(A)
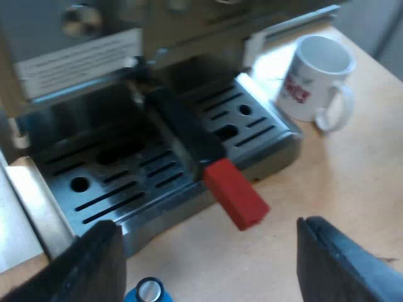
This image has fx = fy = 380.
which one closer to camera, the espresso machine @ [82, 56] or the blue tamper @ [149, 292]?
espresso machine

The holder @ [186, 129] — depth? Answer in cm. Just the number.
26.1

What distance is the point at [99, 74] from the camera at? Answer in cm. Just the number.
22.5

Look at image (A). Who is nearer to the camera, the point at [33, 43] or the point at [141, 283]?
point at [33, 43]

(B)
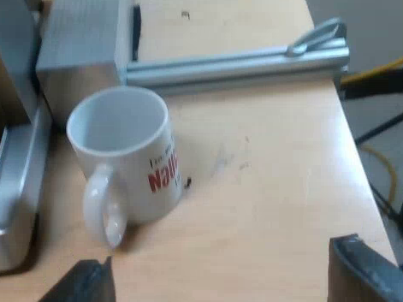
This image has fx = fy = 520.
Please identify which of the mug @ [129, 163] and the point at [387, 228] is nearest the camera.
mug @ [129, 163]

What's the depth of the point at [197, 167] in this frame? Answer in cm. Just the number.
50.5

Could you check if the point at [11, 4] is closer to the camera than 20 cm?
No

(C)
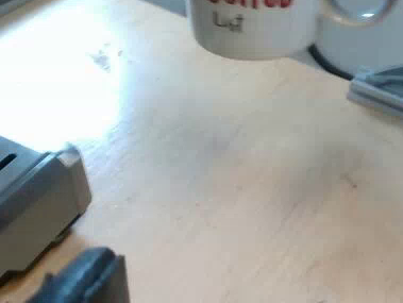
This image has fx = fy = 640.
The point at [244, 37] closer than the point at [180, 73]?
Yes

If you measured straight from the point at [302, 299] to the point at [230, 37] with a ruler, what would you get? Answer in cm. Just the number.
17.6

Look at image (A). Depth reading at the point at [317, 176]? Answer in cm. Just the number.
51.4

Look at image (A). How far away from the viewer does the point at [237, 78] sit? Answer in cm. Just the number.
51.6

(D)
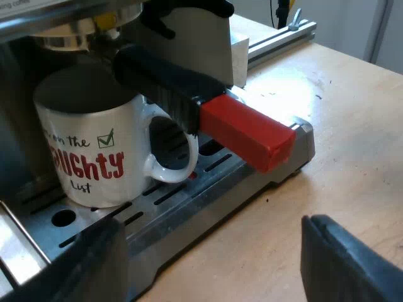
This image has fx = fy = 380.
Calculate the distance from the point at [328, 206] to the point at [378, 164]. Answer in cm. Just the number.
10.0

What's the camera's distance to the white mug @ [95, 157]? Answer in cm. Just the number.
28.6

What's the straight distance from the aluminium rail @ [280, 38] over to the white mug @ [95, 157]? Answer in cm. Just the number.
48.7

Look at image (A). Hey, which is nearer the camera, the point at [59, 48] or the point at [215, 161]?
point at [59, 48]

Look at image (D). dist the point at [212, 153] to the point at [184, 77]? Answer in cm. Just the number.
19.3

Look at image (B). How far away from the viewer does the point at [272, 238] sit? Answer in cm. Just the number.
43.8

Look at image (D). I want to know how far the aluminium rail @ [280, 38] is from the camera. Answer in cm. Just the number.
67.0

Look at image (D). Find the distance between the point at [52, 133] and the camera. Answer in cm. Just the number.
27.9

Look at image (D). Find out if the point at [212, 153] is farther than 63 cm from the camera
No

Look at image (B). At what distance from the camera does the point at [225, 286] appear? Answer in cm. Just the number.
41.0

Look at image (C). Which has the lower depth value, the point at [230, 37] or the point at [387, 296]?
point at [230, 37]

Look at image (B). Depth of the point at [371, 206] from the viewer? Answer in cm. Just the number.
45.3

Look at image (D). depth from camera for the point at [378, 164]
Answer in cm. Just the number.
45.6

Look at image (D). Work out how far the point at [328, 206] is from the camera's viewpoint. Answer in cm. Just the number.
40.4

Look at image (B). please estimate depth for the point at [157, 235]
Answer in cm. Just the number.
45.2

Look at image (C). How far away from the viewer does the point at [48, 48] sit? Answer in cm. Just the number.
60.6

